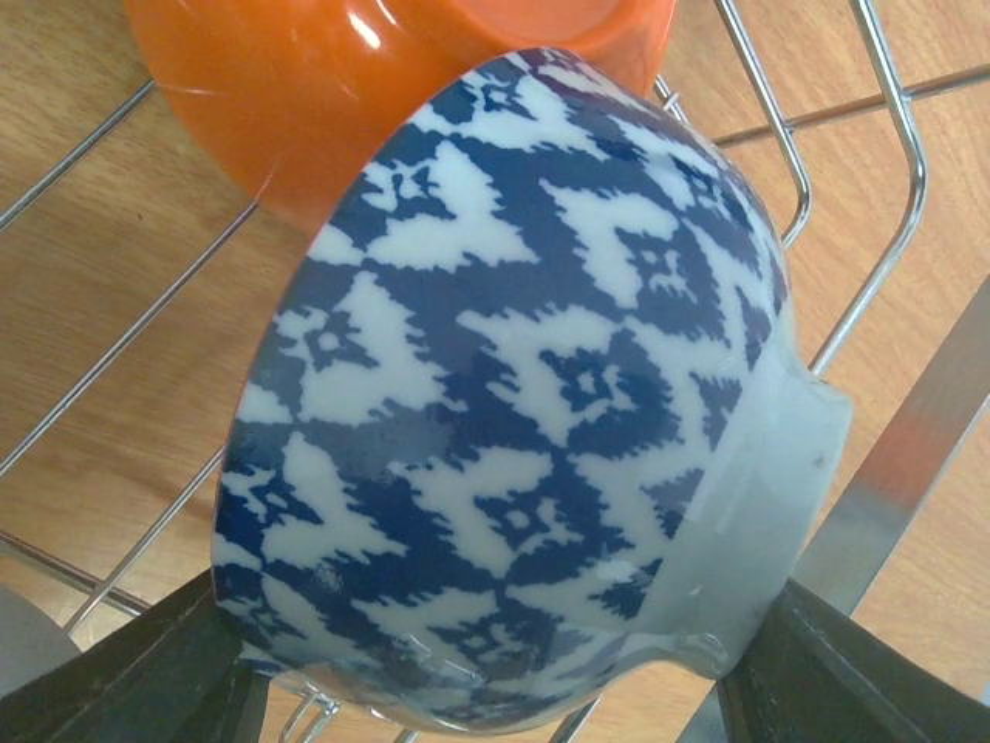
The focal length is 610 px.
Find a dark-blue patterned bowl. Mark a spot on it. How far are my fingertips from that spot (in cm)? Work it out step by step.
Where the fingertips would meet: at (494, 582), depth ≈ 9.5 cm
Dark-blue patterned bowl: at (511, 403), depth ≈ 6.0 cm
Forward = object depth - fingertip depth = 6.0 - 9.5 = -3.5 cm
Right of the fingertips ≈ 0.1 cm
Down from the fingertips ≈ -3.0 cm
Total distance = √(forward² + right² + down²) = √((-3.5)² + 0.1² + (-3.0)²) = 4.6 cm
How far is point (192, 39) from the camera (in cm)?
9.8
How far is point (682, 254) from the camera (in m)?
0.067
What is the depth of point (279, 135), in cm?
10.5
